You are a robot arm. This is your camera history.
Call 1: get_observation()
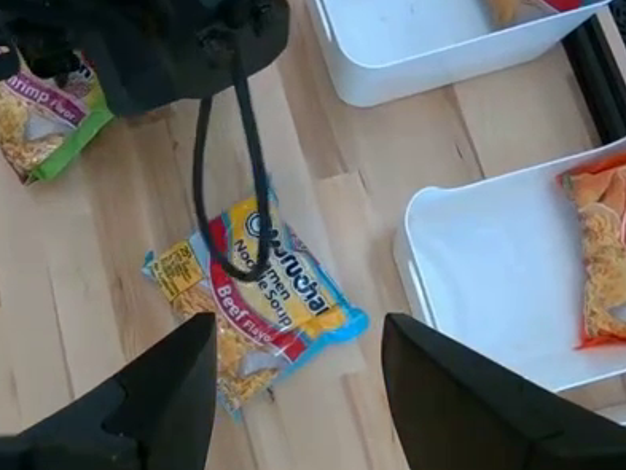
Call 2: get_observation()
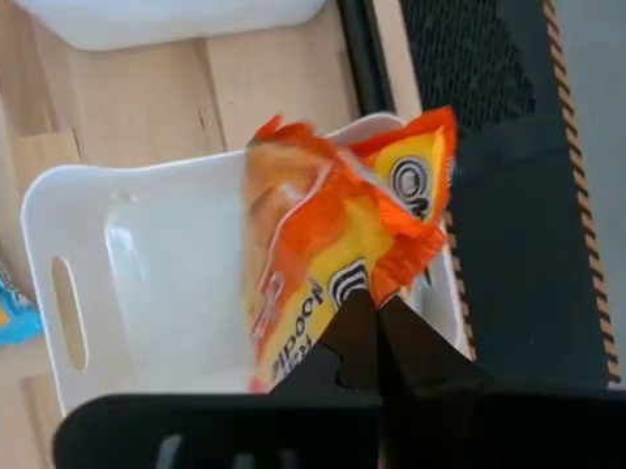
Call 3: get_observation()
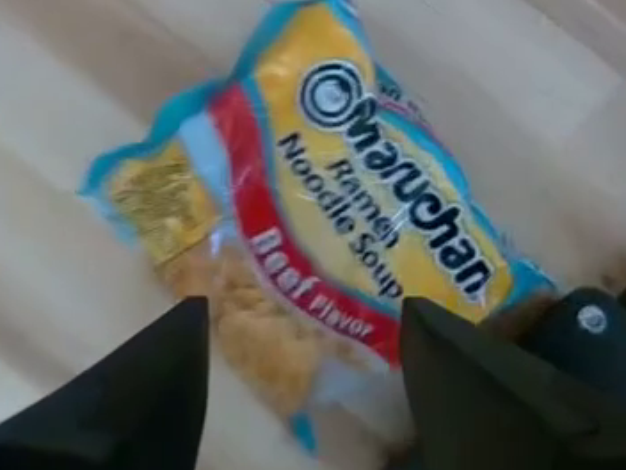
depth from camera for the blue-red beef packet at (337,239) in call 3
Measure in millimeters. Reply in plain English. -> 191mm or so.
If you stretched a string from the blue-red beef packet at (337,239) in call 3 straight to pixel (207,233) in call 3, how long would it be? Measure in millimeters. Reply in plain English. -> 43mm or so.
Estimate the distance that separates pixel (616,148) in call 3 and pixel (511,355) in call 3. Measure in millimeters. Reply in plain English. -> Roughly 160mm.
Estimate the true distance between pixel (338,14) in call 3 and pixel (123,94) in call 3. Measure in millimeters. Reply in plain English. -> Roughly 91mm.
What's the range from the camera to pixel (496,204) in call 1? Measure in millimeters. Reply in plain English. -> I'd estimate 404mm.
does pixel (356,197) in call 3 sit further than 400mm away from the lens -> No.
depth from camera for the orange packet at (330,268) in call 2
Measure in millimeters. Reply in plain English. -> The depth is 123mm.
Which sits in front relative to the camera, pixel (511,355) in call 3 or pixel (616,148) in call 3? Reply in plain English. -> Pretty sure it's pixel (511,355) in call 3.
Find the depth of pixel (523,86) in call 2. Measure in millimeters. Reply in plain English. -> The depth is 620mm.
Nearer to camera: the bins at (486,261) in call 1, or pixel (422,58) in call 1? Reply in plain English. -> Pixel (422,58) in call 1 is nearer the lens.
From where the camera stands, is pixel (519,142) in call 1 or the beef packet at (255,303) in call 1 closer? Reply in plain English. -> Going with the beef packet at (255,303) in call 1.
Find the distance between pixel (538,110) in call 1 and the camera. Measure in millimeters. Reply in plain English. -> That's 433mm.
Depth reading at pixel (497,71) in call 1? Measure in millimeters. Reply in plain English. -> Pixel (497,71) in call 1 sits about 437mm away.
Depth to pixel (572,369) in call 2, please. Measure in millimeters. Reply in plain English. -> Around 1188mm.
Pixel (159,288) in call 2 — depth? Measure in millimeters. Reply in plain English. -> Its depth is about 270mm.
